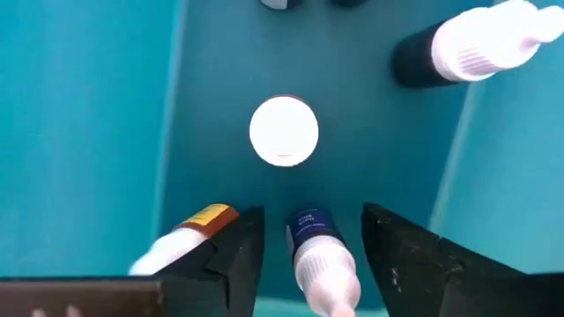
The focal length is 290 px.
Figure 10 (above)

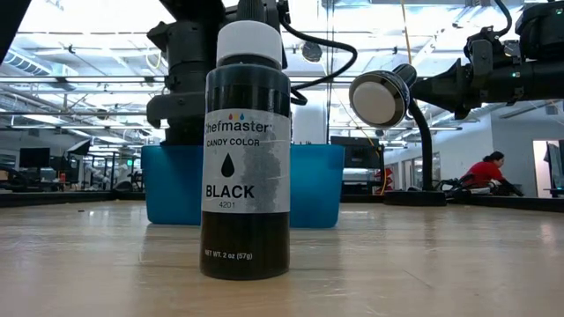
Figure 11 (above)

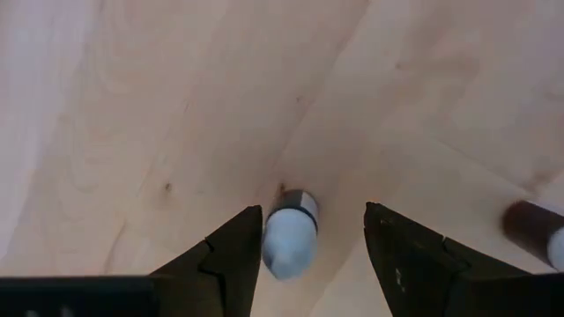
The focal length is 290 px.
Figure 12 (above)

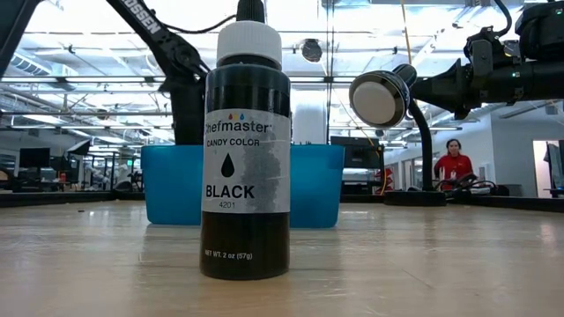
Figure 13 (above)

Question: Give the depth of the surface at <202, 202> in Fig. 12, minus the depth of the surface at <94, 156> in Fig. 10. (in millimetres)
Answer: 22 mm

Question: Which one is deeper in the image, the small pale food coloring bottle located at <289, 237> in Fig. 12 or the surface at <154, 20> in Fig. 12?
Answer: the surface at <154, 20> in Fig. 12

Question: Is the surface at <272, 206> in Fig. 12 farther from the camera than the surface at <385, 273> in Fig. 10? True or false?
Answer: true

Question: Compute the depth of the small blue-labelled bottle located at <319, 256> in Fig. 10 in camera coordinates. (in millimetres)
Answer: approximately 78 mm

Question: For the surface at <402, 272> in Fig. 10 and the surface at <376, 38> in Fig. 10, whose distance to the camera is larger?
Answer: the surface at <376, 38> in Fig. 10

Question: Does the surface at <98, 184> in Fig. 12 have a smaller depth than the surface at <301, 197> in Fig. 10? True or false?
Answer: false

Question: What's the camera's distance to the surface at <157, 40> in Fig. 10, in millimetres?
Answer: approximately 96 mm

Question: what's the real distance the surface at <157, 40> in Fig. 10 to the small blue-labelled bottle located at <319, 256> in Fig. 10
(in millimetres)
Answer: approximately 87 mm

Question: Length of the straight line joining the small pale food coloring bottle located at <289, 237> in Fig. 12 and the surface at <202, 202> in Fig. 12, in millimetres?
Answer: approximately 54 mm

